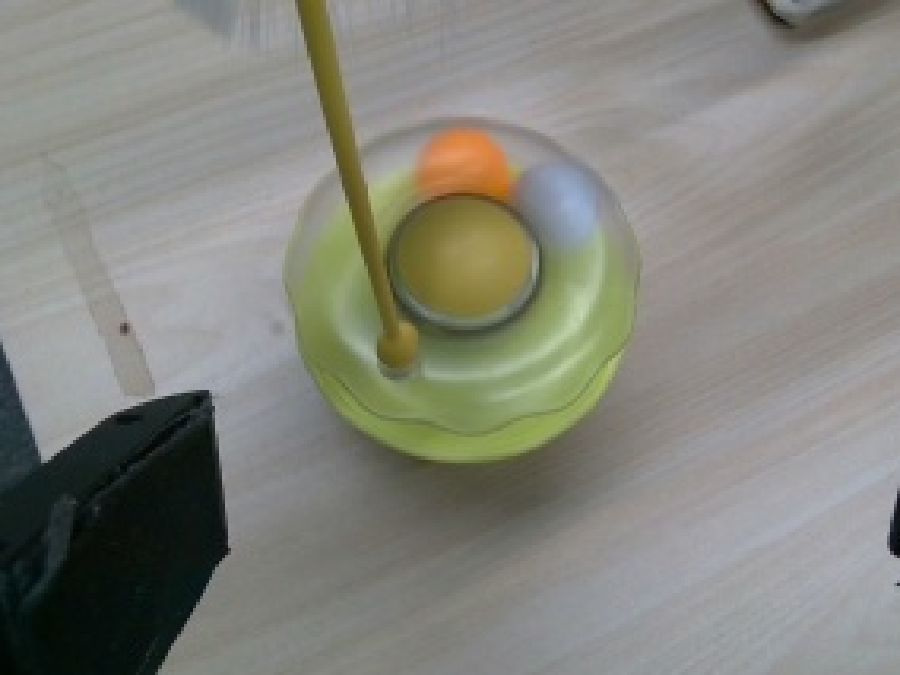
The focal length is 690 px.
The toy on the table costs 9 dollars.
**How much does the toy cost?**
The toy costs 9 dollars.

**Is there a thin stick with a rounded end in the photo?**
Yes, there is.

**What is the Euclidean distance between the orange ball near x=467, y=163 and the white ball near x=552, y=207?**
2.4 centimeters.

**Teleop here, how wide is the orange ball near x=467, y=163 so I can set the jaws?**
2.2 centimeters.

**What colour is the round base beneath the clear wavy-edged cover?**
Yellow-green

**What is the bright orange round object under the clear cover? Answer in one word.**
Ball

